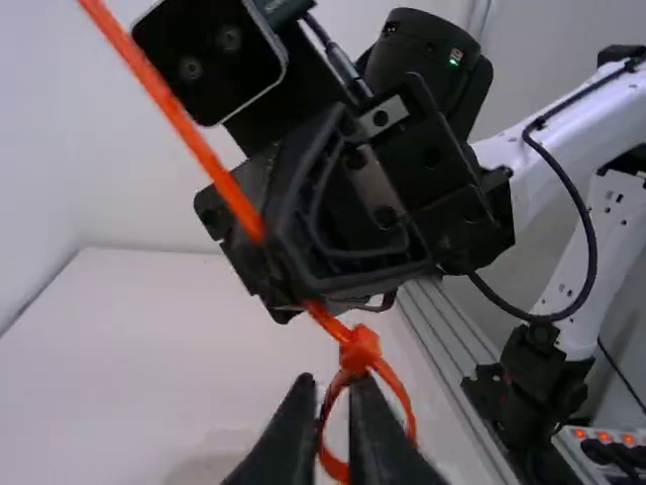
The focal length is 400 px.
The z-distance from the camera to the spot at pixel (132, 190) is 0.854 m.
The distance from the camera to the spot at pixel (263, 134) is 0.169 m.
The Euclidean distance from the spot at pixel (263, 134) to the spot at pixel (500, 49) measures 0.839 m.
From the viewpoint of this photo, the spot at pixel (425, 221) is 0.143 m away.
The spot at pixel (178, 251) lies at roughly 0.931 m from the camera.
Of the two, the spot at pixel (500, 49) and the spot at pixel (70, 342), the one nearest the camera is the spot at pixel (70, 342).
